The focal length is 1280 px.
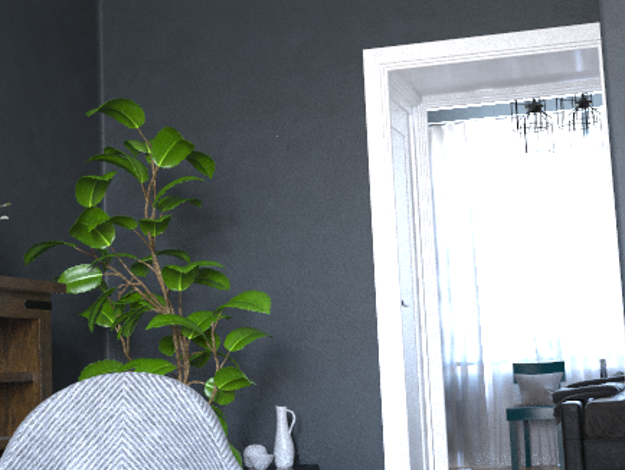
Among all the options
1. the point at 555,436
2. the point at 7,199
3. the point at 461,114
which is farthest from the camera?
the point at 461,114

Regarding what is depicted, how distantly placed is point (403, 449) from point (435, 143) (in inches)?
201

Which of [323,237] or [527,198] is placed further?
[527,198]

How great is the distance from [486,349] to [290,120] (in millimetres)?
4672

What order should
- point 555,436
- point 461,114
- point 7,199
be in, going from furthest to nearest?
point 461,114, point 555,436, point 7,199

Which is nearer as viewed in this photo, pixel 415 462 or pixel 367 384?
pixel 367 384

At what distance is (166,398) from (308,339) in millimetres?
3145

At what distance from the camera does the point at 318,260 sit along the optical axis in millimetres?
5960

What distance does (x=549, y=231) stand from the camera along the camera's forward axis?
10147 mm

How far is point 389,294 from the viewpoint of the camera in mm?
5811

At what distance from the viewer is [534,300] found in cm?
1013

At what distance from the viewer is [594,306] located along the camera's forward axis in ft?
33.0

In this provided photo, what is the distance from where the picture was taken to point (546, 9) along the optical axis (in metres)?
5.76

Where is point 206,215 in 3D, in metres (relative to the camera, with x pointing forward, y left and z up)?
(6.13, 0.51, 0.09)

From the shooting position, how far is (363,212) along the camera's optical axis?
5.92 meters

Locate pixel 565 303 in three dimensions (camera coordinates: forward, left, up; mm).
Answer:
(10072, -1990, -536)

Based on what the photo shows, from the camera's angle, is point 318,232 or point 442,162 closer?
point 318,232

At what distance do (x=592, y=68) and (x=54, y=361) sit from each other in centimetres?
297

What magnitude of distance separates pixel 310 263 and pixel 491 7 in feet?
4.75

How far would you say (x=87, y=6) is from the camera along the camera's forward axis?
20.6 feet

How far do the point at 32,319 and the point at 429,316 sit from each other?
8.44 feet

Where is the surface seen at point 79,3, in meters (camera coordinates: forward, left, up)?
(6.20, 1.14, 1.13)

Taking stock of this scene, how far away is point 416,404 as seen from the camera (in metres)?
6.43
